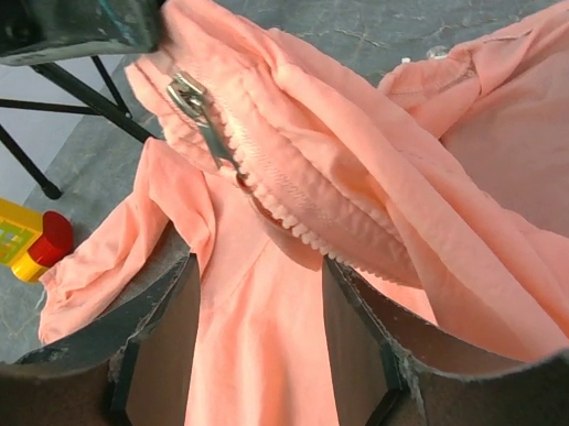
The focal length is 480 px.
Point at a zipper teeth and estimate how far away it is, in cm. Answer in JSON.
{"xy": [234, 130], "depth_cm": 11.9}
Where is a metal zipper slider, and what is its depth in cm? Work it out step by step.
Pixel: (184, 89)
Edges: (175, 75), (238, 169)
Apparent size = √((238 - 175)² + (169 - 75)²) = 113 px
Actual size ≈ 2.9 cm
Depth = focal length · actual size / apparent size = 480 · 2.9 / 113 = 12.3 cm
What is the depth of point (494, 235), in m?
0.13
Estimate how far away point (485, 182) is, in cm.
28.4
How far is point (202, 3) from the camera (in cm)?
10.9
